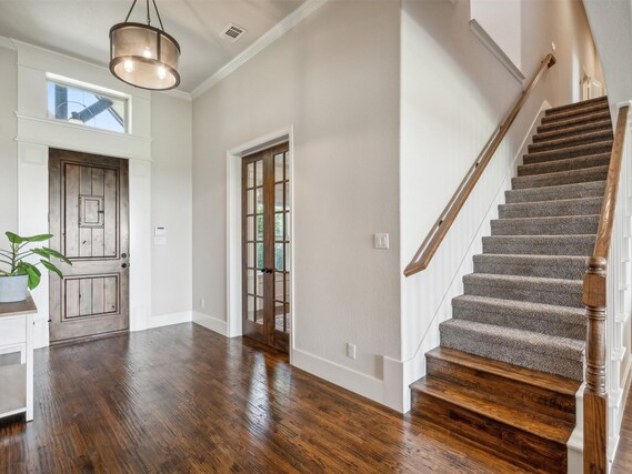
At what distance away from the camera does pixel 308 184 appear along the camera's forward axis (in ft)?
10.6

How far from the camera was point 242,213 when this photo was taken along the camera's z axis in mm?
4330

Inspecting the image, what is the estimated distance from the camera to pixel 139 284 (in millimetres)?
4551

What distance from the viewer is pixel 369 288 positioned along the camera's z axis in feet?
8.92

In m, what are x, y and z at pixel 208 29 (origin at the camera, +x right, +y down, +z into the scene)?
(-1.12, -2.15, 3.54)

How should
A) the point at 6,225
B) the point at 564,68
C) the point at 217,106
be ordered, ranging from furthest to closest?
the point at 564,68 → the point at 217,106 → the point at 6,225

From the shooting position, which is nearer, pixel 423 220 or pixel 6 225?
pixel 423 220

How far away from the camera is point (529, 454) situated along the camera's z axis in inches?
77.1

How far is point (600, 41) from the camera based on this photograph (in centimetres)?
226

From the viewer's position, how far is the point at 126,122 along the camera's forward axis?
4.56 m

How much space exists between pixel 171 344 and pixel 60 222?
1969 mm

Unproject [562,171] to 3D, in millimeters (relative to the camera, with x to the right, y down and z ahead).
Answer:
(2745, -731, 3992)

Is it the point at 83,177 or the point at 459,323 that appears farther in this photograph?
the point at 83,177

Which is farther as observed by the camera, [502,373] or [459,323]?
[459,323]

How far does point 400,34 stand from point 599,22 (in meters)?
1.16

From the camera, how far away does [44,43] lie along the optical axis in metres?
3.75

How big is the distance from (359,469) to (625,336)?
2401 millimetres

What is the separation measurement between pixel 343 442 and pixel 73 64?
4966mm

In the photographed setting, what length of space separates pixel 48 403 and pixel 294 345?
79.1 inches

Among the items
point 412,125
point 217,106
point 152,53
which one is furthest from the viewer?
point 217,106

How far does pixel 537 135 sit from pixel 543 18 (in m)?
2.21

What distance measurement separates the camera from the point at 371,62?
2.72m

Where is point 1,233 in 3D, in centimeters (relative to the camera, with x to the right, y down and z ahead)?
(-339, -4, 358)
